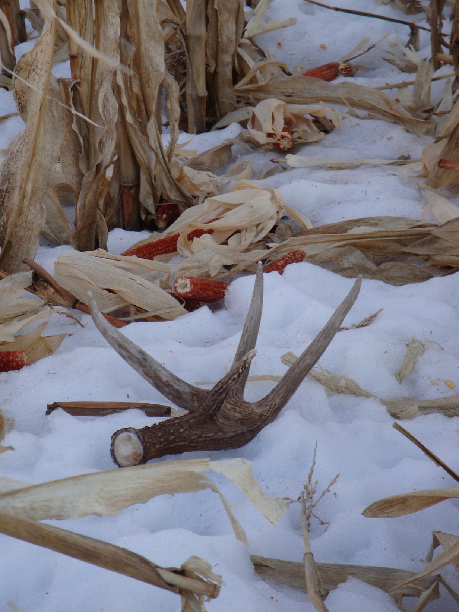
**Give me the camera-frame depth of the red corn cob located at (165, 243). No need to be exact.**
111 cm.

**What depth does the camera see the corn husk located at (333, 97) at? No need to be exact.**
144 cm.

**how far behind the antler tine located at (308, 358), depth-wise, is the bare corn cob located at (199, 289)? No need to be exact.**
22 cm.

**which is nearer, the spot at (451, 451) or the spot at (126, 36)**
The spot at (451, 451).

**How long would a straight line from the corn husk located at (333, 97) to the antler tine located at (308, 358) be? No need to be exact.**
78 cm.

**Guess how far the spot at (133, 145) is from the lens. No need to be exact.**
114 cm.

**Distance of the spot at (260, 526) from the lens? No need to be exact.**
74 cm.

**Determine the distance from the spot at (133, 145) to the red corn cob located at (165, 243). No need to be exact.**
15 cm.

